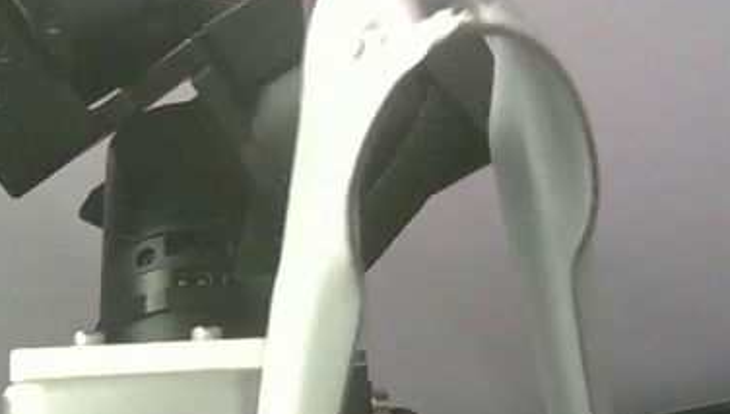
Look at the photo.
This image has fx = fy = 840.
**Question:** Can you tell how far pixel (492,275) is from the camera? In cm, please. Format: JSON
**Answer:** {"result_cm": 68.7}

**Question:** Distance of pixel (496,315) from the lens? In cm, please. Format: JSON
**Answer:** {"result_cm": 70.0}

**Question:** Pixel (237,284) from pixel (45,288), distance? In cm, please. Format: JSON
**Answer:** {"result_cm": 50.3}

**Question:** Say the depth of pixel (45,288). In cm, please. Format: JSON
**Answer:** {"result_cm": 65.5}

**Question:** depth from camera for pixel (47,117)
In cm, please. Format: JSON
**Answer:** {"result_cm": 22.0}

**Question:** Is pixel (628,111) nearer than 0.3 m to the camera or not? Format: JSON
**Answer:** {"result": false}

